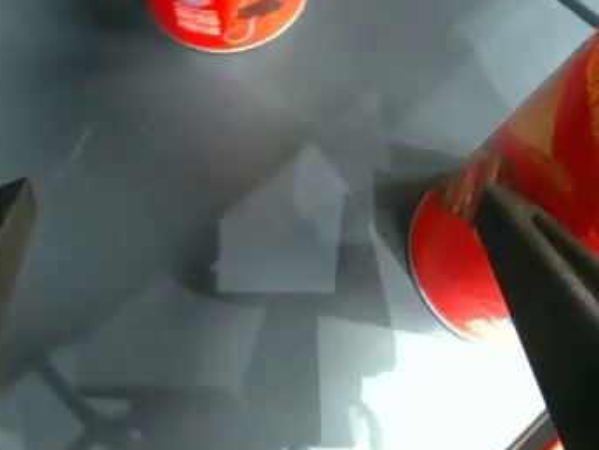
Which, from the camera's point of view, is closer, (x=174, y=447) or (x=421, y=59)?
(x=174, y=447)

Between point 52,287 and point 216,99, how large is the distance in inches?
3.37

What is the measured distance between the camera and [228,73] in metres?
0.206

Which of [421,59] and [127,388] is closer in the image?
[127,388]

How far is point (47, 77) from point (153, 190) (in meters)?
0.059

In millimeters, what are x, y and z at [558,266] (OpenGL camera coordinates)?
(44, -7, -105)

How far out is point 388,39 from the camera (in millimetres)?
225

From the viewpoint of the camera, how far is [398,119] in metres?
0.212

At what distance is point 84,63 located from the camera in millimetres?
196

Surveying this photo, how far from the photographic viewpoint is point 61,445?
0.529ft

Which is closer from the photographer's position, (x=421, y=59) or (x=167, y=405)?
(x=167, y=405)

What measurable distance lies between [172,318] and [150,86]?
8.3cm

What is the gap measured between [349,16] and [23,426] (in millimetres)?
188

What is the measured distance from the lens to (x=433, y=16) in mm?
232

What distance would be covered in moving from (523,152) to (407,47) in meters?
0.107

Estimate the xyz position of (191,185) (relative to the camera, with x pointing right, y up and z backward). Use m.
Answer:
(-0.036, 0.013, -0.188)

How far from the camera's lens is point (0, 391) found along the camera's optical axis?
6.43 inches

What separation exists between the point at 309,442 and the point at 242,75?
12.7 cm

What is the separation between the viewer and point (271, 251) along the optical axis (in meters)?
0.185

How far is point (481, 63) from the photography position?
22.7cm

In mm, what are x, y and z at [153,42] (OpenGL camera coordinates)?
(-53, 66, -202)
